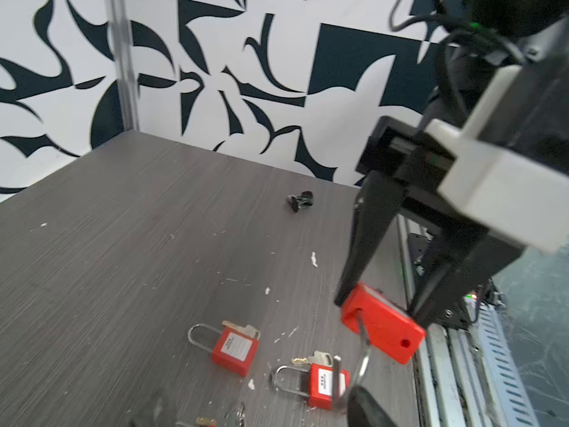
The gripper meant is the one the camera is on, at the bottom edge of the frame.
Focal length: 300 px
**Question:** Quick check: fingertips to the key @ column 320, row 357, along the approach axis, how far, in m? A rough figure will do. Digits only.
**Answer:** 0.22

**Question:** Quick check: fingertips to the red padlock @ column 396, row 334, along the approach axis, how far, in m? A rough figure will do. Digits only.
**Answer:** 0.06

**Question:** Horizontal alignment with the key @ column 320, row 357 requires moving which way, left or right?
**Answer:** right

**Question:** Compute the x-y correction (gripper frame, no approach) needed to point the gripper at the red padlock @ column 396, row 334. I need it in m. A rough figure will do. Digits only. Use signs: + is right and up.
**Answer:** (0.07, -0.03)

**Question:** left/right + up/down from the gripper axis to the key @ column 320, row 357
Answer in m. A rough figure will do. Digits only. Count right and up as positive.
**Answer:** (0.08, -0.22)

